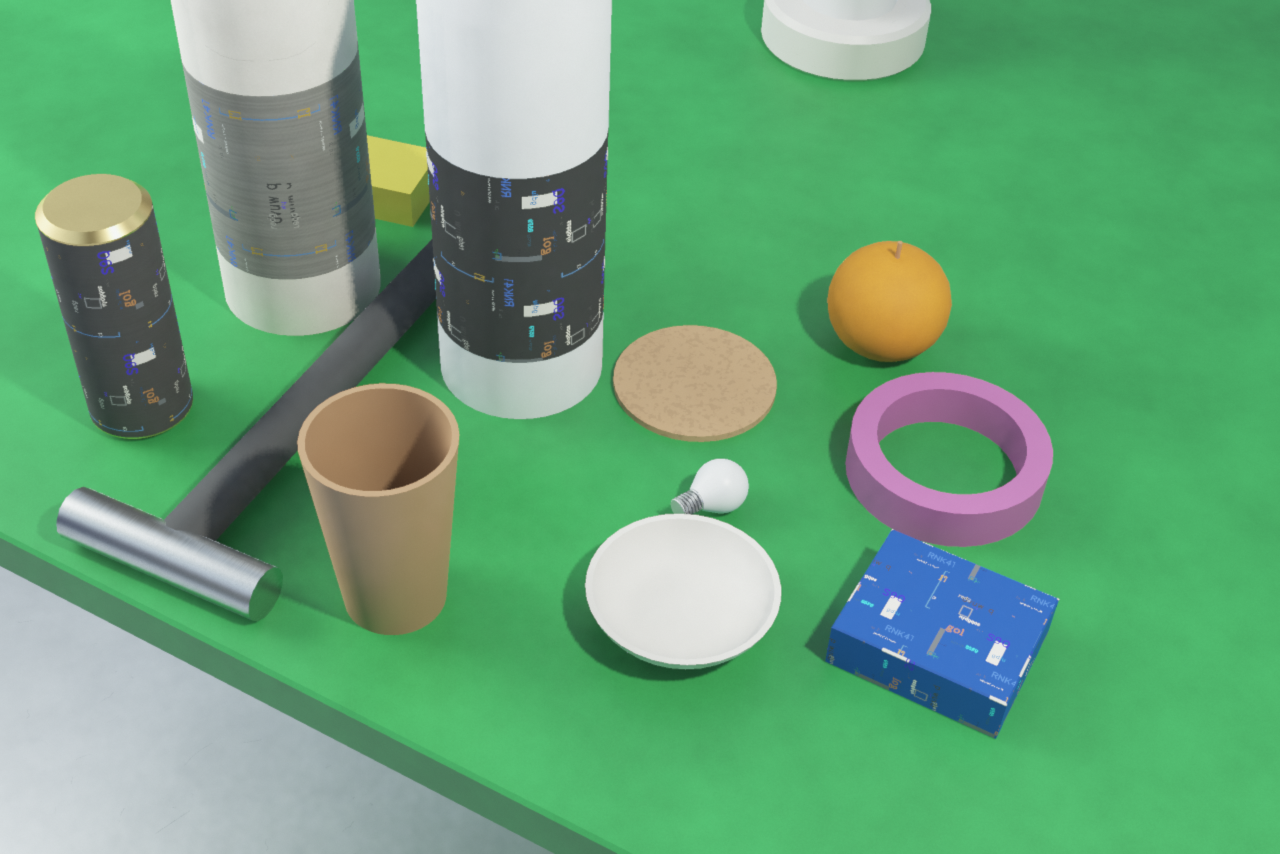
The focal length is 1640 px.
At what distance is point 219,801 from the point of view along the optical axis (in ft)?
5.087

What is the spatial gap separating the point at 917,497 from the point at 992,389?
0.093 meters

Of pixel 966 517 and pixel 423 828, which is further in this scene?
pixel 423 828

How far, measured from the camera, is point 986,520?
31.47 inches

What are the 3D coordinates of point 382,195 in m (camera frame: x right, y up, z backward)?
(-0.153, 0.137, -0.969)

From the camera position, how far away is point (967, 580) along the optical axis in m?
0.761

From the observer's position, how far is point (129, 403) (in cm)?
82.1

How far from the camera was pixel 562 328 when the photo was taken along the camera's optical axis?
0.829 m

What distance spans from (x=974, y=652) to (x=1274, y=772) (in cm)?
14.1

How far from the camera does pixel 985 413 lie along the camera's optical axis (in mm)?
859

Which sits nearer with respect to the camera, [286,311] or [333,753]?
[286,311]

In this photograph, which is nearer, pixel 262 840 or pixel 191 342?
pixel 191 342

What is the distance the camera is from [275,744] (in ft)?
5.244

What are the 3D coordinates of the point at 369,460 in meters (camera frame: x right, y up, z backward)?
(-0.124, -0.015, -0.748)

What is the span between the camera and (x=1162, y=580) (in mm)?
800

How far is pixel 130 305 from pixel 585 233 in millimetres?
221

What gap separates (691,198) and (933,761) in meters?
0.420
